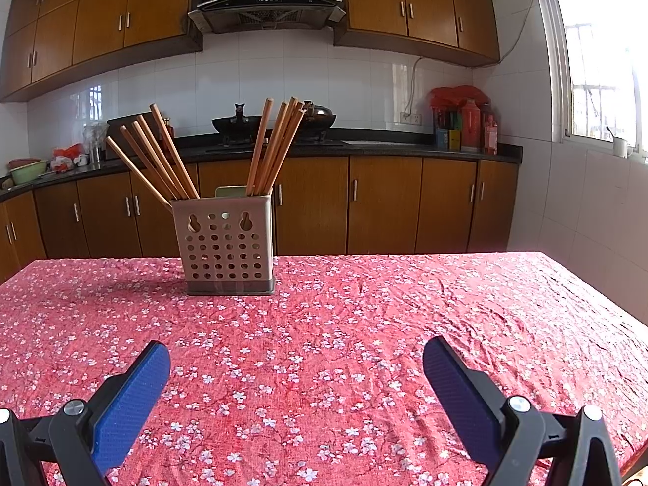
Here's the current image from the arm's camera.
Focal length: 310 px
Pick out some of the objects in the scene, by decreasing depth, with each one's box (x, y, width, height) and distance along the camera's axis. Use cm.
brown wooden cabinet: [468, 160, 50, 92]; 160.9 cm
brown wooden cabinet: [415, 158, 62, 96]; 158.5 cm
brown wooden cabinet: [347, 156, 75, 98]; 158.0 cm
brown wooden cabinet: [273, 157, 75, 98]; 157.2 cm
brown wooden cabinet: [131, 164, 68, 93]; 156.3 cm
brown wooden cabinet: [34, 182, 55, 77]; 150.0 cm
brown wooden cabinet: [77, 172, 64, 86]; 146.8 cm
wooden chopstick: [138, 115, 51, 84]; 32.5 cm

